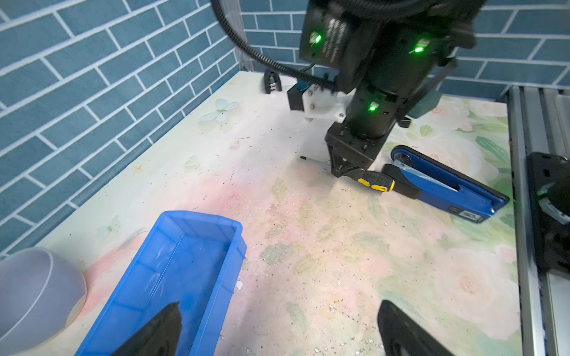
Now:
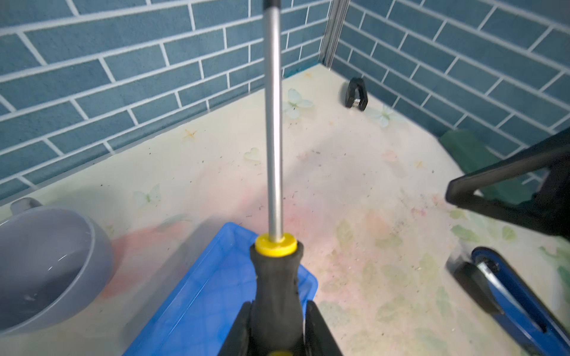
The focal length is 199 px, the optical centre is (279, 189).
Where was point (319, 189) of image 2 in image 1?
[253, 164]
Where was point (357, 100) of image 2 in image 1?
[272, 84]
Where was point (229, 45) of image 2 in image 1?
[147, 86]
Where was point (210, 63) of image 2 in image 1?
[137, 106]
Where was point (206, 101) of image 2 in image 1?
[147, 138]
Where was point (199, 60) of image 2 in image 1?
[125, 107]
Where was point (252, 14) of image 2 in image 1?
[156, 55]
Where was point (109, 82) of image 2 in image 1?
[53, 150]
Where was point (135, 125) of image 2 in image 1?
[91, 179]
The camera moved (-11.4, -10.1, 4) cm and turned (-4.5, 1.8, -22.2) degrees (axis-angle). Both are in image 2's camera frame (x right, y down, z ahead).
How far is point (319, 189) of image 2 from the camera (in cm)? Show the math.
In image 1: (253, 164)
Lens distortion: small
Corrected for the turn = (253, 164) rotated by (4.5, -1.8, 22.2) degrees = (261, 139)
Disparity in x = 261 - 319 = -58 px
Pixels from centre = 261 - 279 = -18 px
Depth = (focal length * move right - pixels from centre * move ahead) / disparity = (199 * (-11.4) - (-18) * 4) / (-58) = (-2268.6 - (-72)) / (-58) = -2196.6 / (-58) = 37.9 cm
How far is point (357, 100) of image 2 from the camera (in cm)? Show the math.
In image 1: (272, 84)
Lens distortion: small, but non-square pixels can throw off triangulation
Depth ~ 51.7 cm
